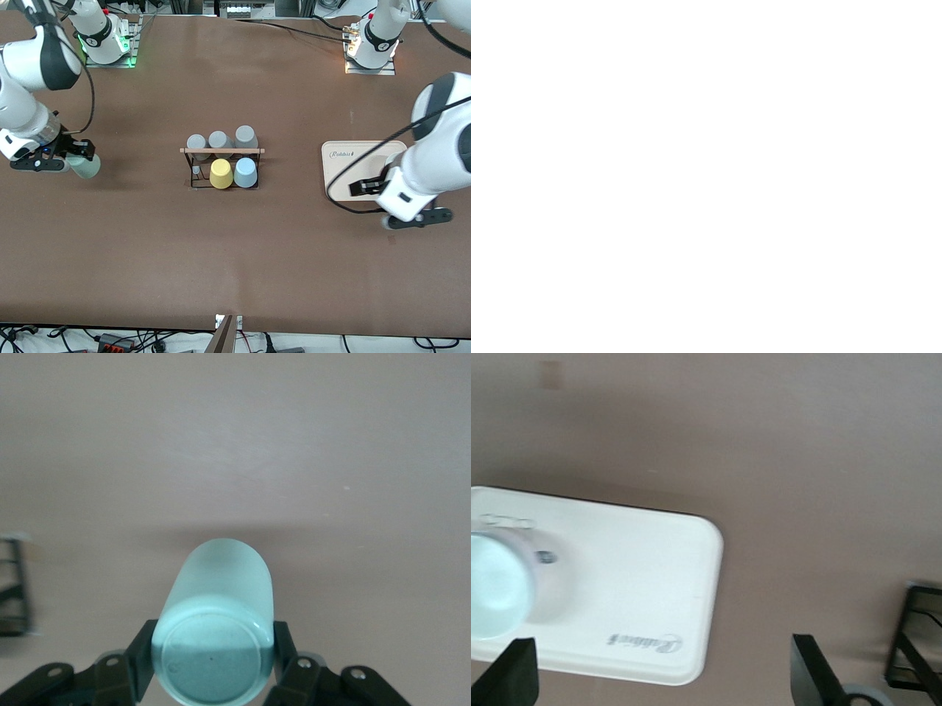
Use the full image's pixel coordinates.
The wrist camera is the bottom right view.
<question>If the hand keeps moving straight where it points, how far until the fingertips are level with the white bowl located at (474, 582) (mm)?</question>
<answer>About 320 mm, forward only.</answer>
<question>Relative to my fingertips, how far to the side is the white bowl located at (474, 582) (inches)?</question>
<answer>About 9.5 in left, I think.</answer>
